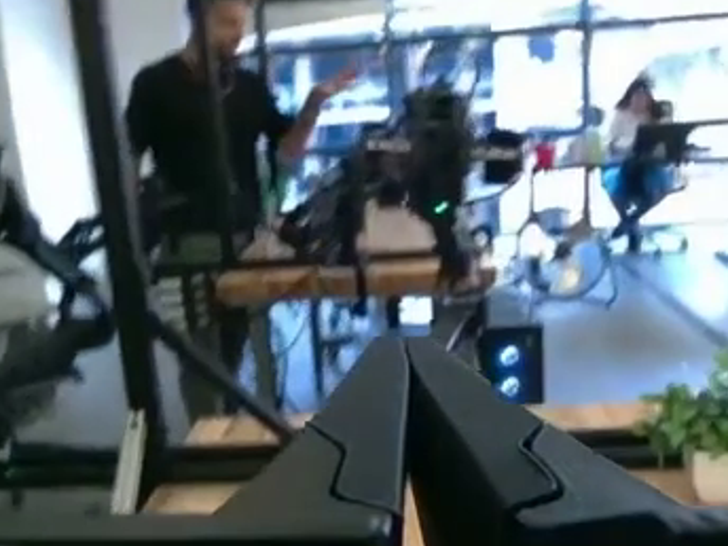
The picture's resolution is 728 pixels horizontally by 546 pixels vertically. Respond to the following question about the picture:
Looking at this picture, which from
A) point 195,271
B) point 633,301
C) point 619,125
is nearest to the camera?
point 195,271

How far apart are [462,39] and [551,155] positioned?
1010 mm

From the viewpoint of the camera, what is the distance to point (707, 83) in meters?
4.544

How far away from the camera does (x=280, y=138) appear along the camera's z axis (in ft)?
8.079

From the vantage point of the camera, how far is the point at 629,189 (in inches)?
177.84

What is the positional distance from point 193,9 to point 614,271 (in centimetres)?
342.0

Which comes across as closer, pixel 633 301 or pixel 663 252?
pixel 633 301

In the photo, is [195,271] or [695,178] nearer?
[195,271]

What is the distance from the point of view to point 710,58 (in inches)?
177.76

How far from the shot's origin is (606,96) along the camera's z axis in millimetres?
4652

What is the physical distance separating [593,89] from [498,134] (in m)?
4.235

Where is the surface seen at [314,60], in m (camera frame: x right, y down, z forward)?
(-0.355, -1.514, 4.868)

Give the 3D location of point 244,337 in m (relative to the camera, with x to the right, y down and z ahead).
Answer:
(-0.365, 0.195, 2.108)

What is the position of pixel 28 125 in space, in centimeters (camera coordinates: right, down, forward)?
(-189.8, -83.3, 384.2)

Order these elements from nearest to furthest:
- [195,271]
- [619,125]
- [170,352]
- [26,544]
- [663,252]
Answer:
[26,544] < [170,352] < [195,271] < [619,125] < [663,252]

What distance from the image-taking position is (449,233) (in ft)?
3.059

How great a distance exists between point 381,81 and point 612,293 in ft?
6.926

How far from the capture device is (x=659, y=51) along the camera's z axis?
4544 millimetres

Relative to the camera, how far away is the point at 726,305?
386.7 centimetres

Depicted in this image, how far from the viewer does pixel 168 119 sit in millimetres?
2158

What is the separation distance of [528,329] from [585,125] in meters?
2.757

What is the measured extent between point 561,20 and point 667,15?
0.677 meters
